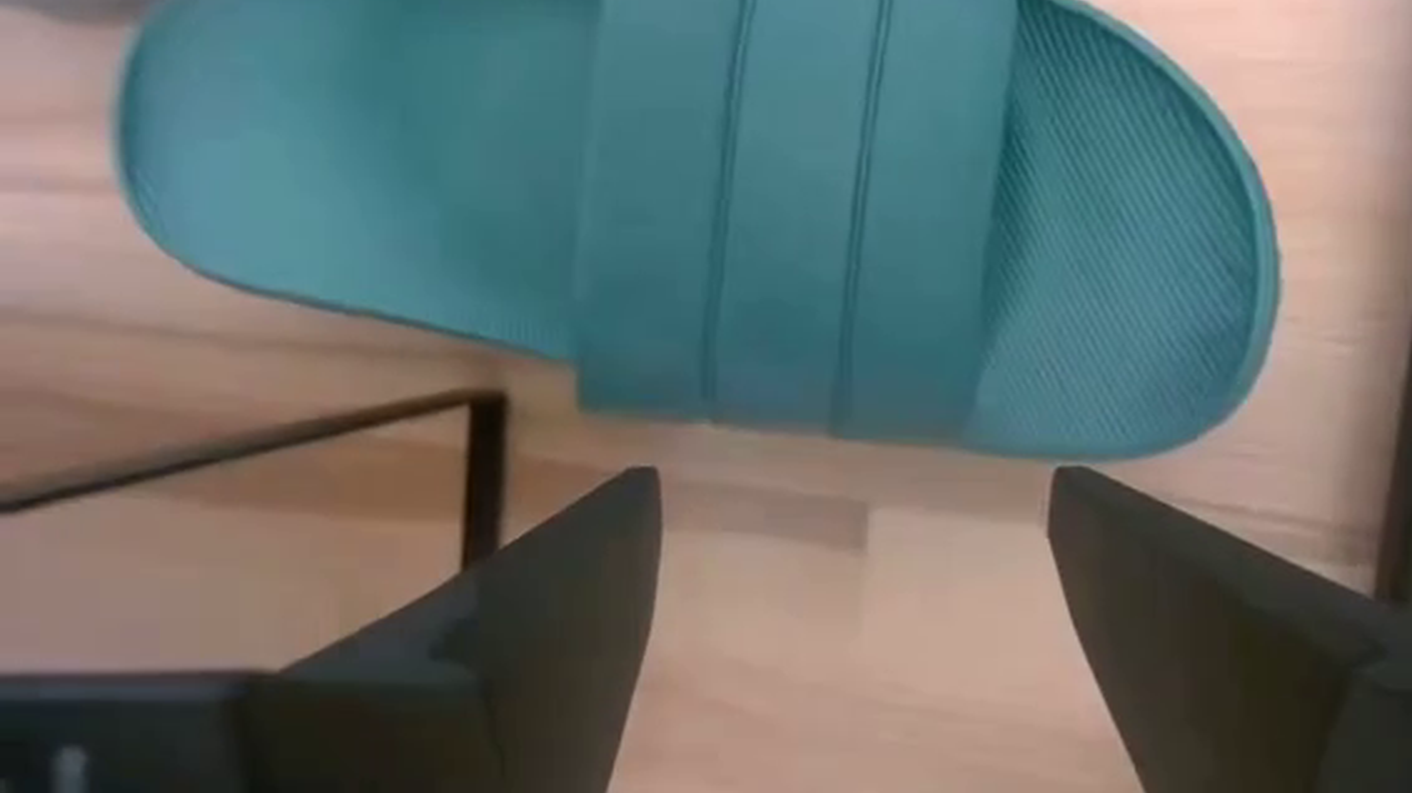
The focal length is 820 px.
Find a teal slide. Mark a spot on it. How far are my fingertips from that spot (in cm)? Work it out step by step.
Where the fingertips would meet: at (868, 494), depth ≈ 10.9 cm
Teal slide: at (757, 163), depth ≈ 14.2 cm
Forward = object depth - fingertip depth = 14.2 - 10.9 = 3.3 cm
Right of the fingertips ≈ -1.6 cm
Down from the fingertips ≈ -5.2 cm
Straight-line distance = √(forward² + right² + down²) = √(3.3² + (-1.6)² + (-5.2)²) = 6.4 cm
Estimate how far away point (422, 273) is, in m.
0.19
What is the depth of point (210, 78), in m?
0.19
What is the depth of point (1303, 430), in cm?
18.1
